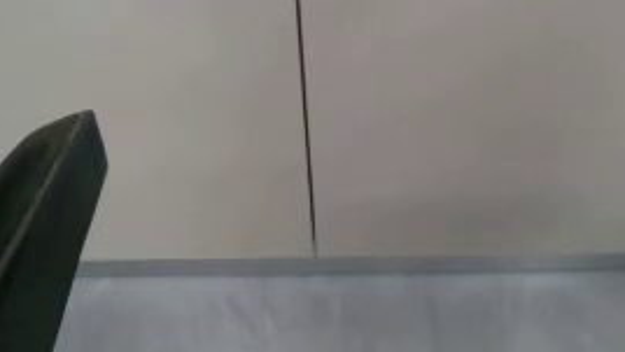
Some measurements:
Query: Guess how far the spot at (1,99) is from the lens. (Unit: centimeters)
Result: 54.2 cm
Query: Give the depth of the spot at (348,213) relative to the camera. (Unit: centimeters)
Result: 64.7 cm
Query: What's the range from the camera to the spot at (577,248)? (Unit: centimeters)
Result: 68.7 cm
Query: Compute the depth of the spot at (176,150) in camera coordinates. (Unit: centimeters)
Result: 58.3 cm
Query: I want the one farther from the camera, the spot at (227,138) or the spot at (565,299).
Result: the spot at (565,299)
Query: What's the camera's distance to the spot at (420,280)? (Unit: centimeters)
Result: 80.6 cm
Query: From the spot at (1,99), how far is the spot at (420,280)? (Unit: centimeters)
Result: 45.7 cm
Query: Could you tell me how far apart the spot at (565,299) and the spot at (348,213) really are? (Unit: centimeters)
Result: 28.6 cm
